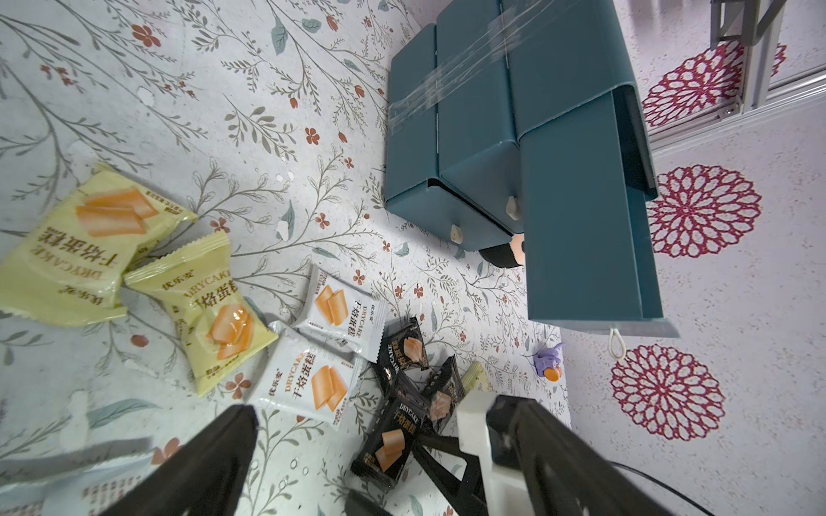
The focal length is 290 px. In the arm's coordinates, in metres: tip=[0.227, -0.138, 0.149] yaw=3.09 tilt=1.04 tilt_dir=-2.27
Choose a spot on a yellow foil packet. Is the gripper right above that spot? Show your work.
Yellow foil packet: at (222, 332)
Where the gripper would land: (239, 384)
Gap right in the image ≈ -0.023 m
Gap up in the image ≈ 0.030 m
Image right, in the arm's axes = (cos(yaw), sin(yaw)) = (cos(3.09), sin(3.09)) = (-0.999, 0.052)
Image up, in the arm's axes = (-sin(yaw), cos(yaw)) = (-0.052, -0.999)
Move = gap right × image right + gap up × image up = -0.023 × (-0.999, 0.052) + 0.030 × (-0.052, -0.999) = (0.021, -0.031) m
New position = tip + move = (0.227, -0.138) + (0.021, -0.031) = (0.248, -0.169) m
Length of the move = √(0.021² + (-0.031)²) = 0.037 m
Lined up (within 0.02 m)? 0.037 ≥ 0.02, so no
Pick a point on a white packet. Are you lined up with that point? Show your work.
White packet: at (308, 380)
Where the gripper would land: (239, 384)
Gap right in the image ≈ 0.042 m
Gap up in the image ≈ 0.000 m
Image right, in the arm's axes = (cos(yaw), sin(yaw)) = (cos(3.09), sin(3.09)) = (-0.999, 0.052)
Image up, in the arm's axes = (-sin(yaw), cos(yaw)) = (-0.052, -0.999)
Move = gap right × image right + gap up × image up = 0.042 × (-0.999, 0.052) + 0.000 × (-0.052, -0.999) = (-0.042, 0.002) m
New position = tip + move = (0.227, -0.138) + (-0.042, 0.002) = (0.185, -0.136) m
Length of the move = √((-0.042)² + 0.002²) = 0.042 m
Lined up (within 0.02 m)? 0.042 ≥ 0.02, so no
